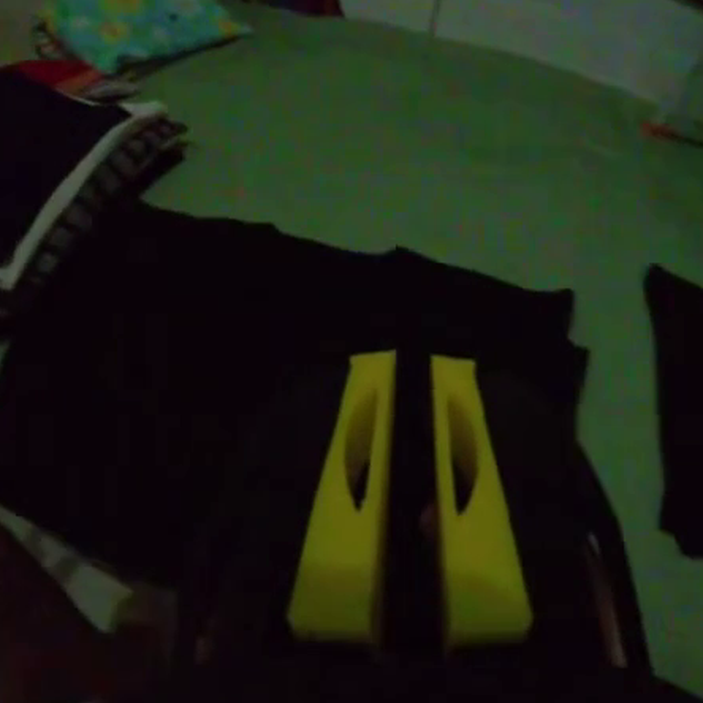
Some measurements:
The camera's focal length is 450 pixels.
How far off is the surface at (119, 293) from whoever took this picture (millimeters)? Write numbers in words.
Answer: five hundred thirteen millimetres
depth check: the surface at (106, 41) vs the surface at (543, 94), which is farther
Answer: the surface at (543, 94)
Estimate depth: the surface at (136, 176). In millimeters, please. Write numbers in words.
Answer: six hundred twenty-three millimetres
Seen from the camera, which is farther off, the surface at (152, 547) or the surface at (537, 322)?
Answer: the surface at (537, 322)
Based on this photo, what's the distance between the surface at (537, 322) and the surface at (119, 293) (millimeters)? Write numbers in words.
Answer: four hundred ninety-four millimetres
